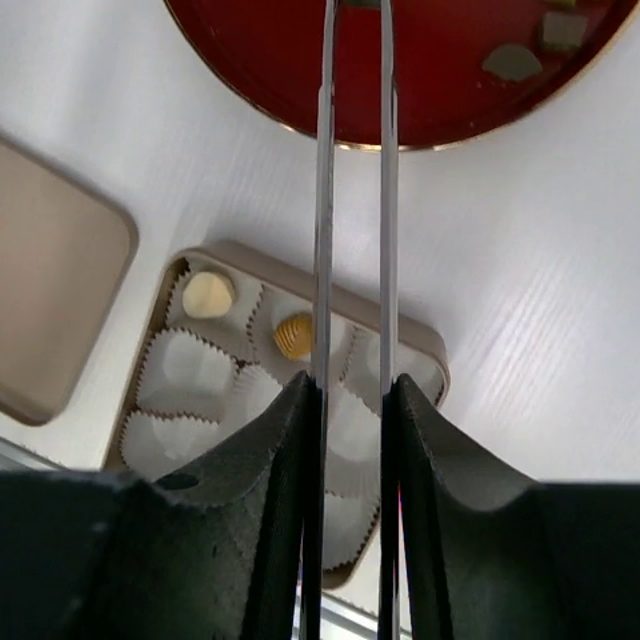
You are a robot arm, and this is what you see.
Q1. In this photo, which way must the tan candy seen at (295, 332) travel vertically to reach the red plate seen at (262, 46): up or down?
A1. Up

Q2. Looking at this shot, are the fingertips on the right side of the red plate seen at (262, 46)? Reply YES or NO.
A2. YES

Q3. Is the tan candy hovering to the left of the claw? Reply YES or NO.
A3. YES

